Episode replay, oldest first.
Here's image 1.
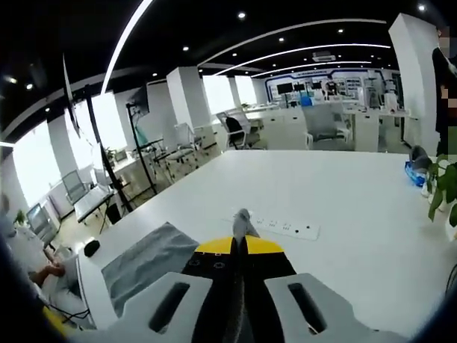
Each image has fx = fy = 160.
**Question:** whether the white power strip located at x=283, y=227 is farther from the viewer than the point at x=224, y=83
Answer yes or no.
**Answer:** no

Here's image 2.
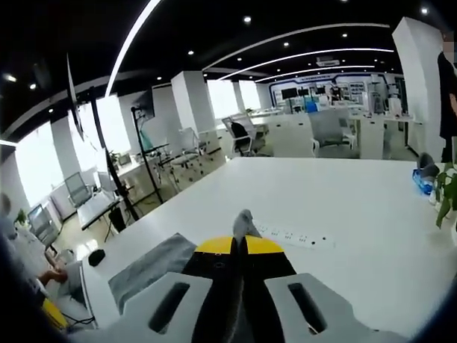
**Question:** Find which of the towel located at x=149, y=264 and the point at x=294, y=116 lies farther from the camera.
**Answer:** the point at x=294, y=116

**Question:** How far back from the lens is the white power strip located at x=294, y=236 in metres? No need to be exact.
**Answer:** 0.4 m

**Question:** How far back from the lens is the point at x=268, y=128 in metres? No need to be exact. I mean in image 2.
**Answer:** 2.7 m

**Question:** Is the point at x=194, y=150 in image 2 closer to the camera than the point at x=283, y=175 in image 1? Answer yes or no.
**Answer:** no

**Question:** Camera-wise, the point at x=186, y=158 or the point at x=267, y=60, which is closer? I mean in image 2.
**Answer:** the point at x=186, y=158

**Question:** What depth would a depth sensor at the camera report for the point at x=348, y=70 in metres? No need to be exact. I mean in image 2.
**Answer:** 3.9 m

